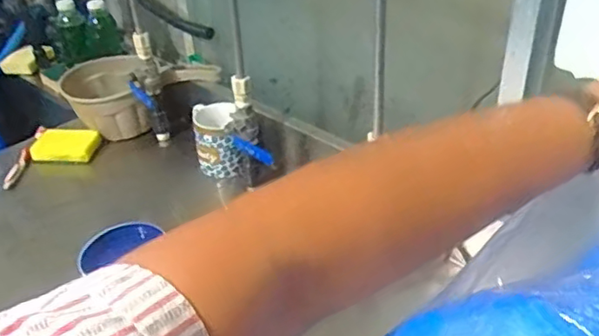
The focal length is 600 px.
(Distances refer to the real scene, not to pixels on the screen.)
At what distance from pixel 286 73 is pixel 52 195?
1.525 ft

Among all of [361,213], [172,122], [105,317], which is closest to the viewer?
[105,317]

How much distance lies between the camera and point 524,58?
0.662 meters

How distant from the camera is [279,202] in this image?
288mm

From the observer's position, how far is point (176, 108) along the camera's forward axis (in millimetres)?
1113

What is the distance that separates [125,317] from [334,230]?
10.6 cm

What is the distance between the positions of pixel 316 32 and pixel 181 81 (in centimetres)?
26.2

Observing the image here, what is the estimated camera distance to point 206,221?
277mm

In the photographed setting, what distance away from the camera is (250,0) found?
102.1 centimetres

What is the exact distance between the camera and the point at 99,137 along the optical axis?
1.114 m

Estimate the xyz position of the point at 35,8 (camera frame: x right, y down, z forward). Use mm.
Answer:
(-587, -355, 1371)

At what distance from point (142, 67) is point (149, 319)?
88.2 cm

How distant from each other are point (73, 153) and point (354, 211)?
0.888m

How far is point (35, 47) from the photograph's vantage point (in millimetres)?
1404

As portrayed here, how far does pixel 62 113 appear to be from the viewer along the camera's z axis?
1413mm

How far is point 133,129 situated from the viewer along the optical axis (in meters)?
1.131

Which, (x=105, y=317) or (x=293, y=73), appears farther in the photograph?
(x=293, y=73)

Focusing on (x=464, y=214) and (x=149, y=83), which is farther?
(x=149, y=83)

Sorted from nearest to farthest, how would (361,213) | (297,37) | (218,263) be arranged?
1. (218,263)
2. (361,213)
3. (297,37)

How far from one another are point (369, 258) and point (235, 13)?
30.53 inches

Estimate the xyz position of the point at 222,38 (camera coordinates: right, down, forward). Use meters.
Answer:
(-0.145, -0.245, 1.154)

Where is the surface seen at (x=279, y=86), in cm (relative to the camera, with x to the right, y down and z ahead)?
(-3.6, -14.6, 108.6)

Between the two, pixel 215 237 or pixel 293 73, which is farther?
pixel 293 73
